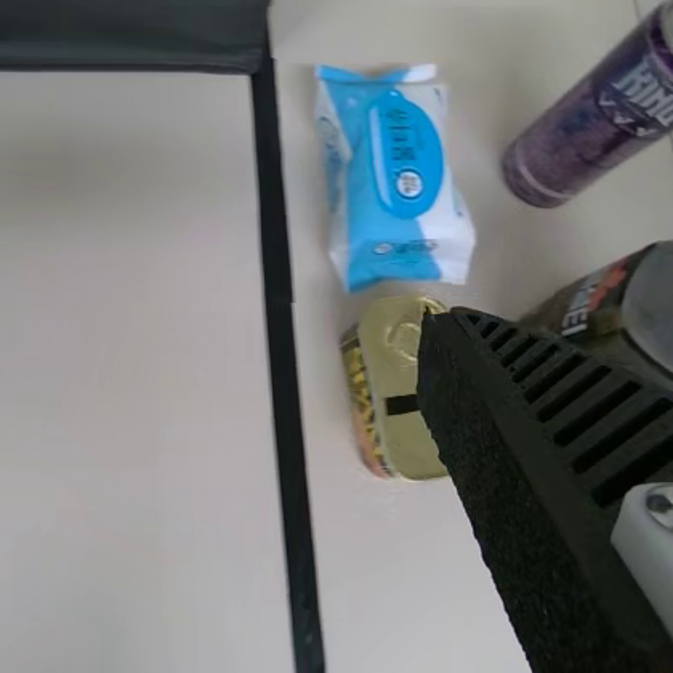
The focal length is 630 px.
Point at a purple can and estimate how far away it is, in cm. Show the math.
Position in the image: (608, 114)
Edges: (604, 60), (656, 141)
Size in the image = √((656 − 604)² + (141 − 60)²) = 96 px
Actual size ≈ 5.3 cm
Depth = focal length × actual size ÷ size in the image = 630 × 5.3 ÷ 96 = 34.8 cm
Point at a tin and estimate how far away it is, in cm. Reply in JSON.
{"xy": [399, 386], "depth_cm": 34.4}
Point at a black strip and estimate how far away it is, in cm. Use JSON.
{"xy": [279, 369], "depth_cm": 38.9}
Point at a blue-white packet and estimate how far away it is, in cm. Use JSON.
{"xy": [394, 177], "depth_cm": 37.0}
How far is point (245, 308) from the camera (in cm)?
39.7
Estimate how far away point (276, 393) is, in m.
0.385
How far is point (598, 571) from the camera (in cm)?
6.0
